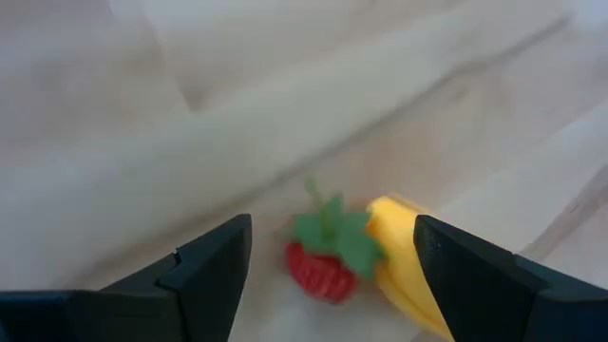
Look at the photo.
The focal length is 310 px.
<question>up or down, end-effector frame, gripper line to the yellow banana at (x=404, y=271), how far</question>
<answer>1.8cm down</answer>
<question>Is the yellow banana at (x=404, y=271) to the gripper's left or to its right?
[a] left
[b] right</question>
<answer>b</answer>
